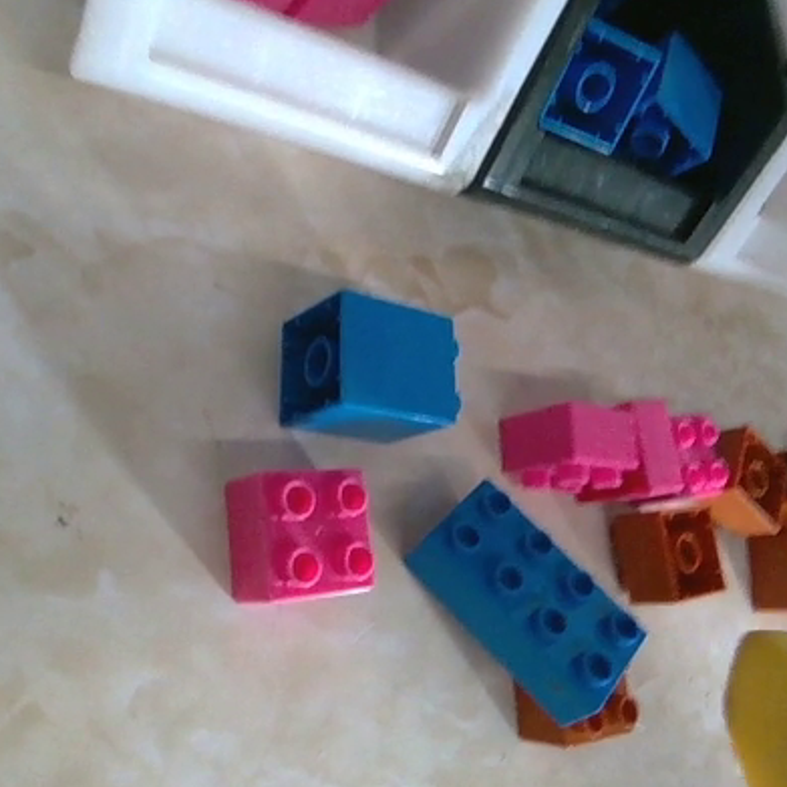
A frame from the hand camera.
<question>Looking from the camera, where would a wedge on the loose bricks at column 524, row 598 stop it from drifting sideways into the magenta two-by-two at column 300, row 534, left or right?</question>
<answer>left</answer>
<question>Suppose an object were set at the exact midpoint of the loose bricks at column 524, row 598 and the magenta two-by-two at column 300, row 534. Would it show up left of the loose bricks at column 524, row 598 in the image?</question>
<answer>yes</answer>
